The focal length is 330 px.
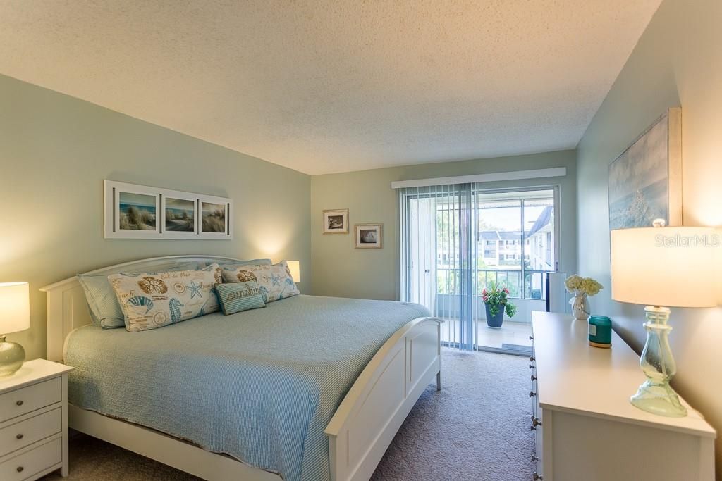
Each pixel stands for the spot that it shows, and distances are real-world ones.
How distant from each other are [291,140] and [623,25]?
265 cm

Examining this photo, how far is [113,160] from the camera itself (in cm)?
259

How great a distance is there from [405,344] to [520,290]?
4217 millimetres

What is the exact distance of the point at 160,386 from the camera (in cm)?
174

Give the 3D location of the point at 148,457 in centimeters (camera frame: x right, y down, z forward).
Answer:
(-120, 123, 187)

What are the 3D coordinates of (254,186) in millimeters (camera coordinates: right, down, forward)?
(-1277, -649, 3939)

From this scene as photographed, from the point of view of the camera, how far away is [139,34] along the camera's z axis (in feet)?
5.41

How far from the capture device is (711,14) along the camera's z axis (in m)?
1.06

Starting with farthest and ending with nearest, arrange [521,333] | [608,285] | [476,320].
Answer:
1. [521,333]
2. [476,320]
3. [608,285]

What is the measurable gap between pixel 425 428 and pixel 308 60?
2590 millimetres

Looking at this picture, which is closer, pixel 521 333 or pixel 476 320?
pixel 476 320

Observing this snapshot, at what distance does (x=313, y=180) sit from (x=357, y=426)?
3.95 meters

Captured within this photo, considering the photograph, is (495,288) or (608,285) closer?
(608,285)

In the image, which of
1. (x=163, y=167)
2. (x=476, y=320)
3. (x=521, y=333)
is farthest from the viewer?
(x=521, y=333)

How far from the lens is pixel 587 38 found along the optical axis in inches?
67.1

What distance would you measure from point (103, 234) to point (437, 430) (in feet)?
9.56

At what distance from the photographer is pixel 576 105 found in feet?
8.29

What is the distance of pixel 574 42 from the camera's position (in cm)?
174

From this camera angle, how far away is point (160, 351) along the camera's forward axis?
1.84 m

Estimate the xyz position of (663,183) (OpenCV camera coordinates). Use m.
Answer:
(1.25, -0.24, 1.36)

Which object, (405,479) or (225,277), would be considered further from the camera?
(225,277)

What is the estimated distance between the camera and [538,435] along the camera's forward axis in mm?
1569

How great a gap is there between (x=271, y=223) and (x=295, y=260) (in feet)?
2.15
